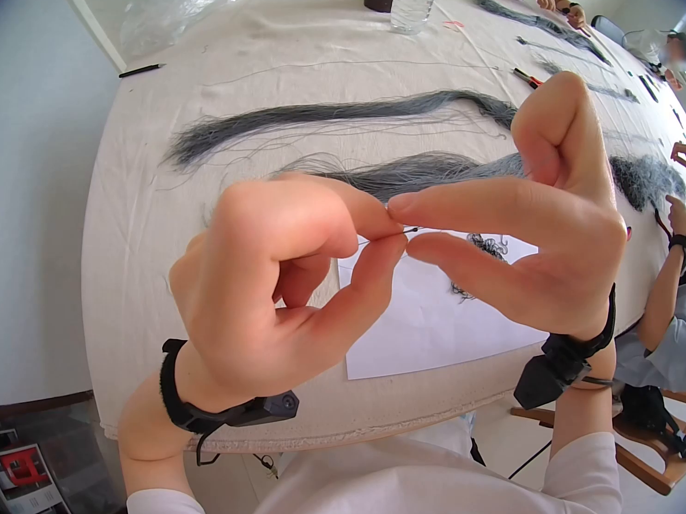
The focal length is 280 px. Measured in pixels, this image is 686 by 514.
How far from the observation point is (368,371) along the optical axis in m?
0.26

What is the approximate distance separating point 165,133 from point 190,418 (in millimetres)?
361

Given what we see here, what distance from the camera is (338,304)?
0.11 meters

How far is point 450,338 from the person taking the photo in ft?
0.88

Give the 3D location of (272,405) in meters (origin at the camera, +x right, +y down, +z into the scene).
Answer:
(-0.049, 0.102, 0.172)

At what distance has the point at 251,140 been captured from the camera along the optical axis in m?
0.32

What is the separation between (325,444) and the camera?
0.796ft

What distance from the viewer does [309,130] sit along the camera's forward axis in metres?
0.32

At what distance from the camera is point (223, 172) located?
0.30m

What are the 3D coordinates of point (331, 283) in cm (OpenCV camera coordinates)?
(-1.2, 2.7, 28.1)

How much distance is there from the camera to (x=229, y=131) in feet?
1.01

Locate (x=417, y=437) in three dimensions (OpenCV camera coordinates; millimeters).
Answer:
(110, 266, 345)

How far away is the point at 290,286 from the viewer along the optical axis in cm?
11.8
